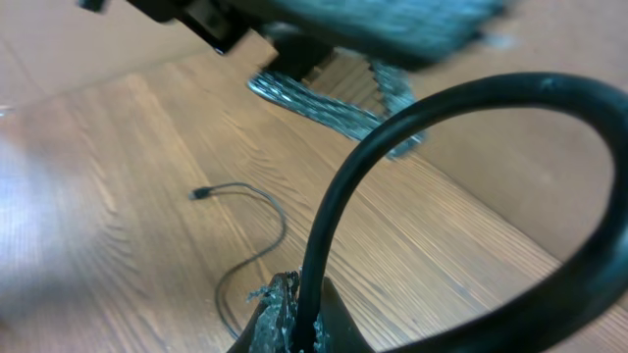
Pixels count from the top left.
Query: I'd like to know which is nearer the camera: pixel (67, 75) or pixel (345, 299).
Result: Pixel (345, 299).
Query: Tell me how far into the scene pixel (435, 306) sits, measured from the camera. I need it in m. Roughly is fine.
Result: Roughly 0.45 m.
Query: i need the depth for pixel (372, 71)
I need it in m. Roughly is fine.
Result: Roughly 0.13 m.
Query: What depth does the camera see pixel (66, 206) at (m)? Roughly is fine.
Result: Roughly 0.57 m.
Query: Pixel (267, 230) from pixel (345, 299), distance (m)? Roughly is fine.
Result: Roughly 0.17 m.
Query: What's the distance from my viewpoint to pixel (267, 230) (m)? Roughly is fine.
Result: Roughly 0.53 m.
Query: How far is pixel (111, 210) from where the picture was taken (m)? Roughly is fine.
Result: Roughly 0.56 m.
